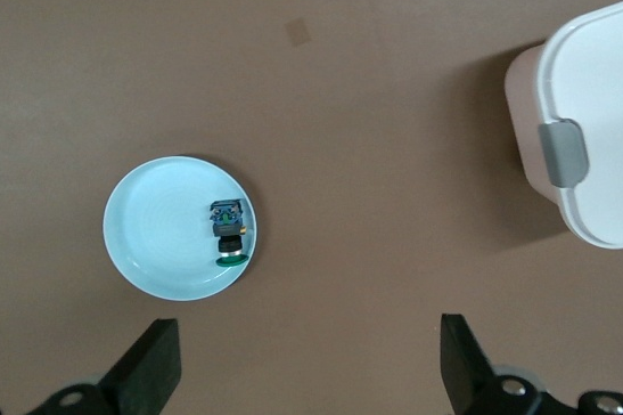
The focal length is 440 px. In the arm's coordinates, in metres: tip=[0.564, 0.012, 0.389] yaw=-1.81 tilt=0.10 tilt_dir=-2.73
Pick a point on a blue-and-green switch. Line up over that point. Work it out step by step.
Blue-and-green switch: at (227, 230)
Spot straight below the gripper: (313, 154)
Gap right in the picture ≈ -0.106 m
Gap up in the picture ≈ -0.084 m
Picture right, in the arm's axes = (cos(yaw), sin(yaw)) = (cos(-1.81), sin(-1.81)) = (-0.237, -0.972)
Picture up, in the arm's axes = (-sin(yaw), cos(yaw)) = (0.972, -0.237)
Move = gap right · picture right + gap up · picture up = -0.106 · (-0.237, -0.972) + (-0.084) · (0.972, -0.237) = (-0.057, 0.123) m
Goal = tip + move = (0.564, 0.012) + (-0.057, 0.123) = (0.507, 0.135) m
Length of the move = √((-0.057)² + 0.123²) = 0.136 m
Lined up before moving (within 0.02 m)? 0.136 ≥ 0.02, so no
